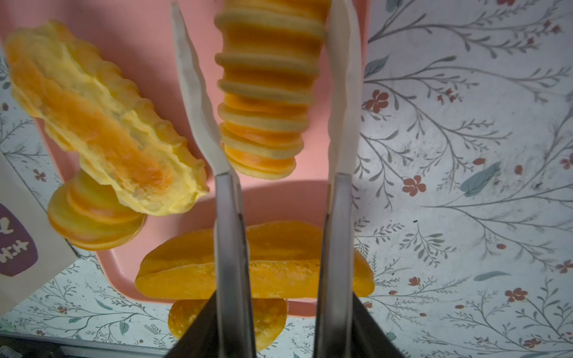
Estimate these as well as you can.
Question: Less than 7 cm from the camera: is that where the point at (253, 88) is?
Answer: no

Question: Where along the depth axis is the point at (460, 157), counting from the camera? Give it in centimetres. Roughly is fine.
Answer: Close to 16 cm.

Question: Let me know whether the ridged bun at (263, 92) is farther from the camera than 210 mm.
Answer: no

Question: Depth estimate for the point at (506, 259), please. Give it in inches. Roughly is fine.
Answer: 7 in from the camera.

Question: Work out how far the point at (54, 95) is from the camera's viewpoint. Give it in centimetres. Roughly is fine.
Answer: 13 cm or so.

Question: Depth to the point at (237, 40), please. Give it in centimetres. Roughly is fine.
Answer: The point at (237, 40) sits about 11 cm away.

